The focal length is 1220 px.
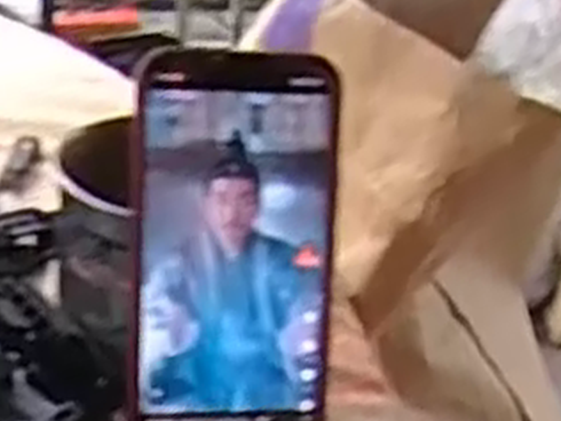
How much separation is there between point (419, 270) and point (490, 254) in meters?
0.34

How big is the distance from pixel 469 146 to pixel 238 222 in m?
0.14

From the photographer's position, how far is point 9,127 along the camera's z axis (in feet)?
2.19

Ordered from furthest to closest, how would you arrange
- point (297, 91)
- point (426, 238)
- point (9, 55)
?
point (9, 55) > point (426, 238) > point (297, 91)

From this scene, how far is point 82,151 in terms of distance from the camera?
48.2 cm

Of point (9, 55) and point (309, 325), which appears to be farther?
point (9, 55)

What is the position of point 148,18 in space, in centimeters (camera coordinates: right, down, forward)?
(-22.8, -33.1, 211.8)

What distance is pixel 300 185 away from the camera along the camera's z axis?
1.465 feet

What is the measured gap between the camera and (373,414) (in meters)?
0.50

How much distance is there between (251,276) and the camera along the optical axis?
45.1 cm

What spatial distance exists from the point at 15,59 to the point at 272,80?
1.196 feet

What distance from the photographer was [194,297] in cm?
44.8

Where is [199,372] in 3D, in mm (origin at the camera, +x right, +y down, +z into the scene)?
(-30, 60, 453)

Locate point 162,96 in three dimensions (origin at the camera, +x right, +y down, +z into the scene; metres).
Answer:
(-0.042, -0.040, 0.435)

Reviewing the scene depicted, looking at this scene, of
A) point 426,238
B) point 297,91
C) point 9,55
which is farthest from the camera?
point 9,55

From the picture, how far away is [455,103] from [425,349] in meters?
0.30

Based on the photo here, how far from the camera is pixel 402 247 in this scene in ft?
1.87

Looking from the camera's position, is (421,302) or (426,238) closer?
(426,238)

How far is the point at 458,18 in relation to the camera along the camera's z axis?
811 mm

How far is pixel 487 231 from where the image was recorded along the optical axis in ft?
2.92

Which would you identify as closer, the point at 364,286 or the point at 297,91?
the point at 297,91

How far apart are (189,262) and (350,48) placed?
0.17 m

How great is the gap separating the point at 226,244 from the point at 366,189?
0.501 ft
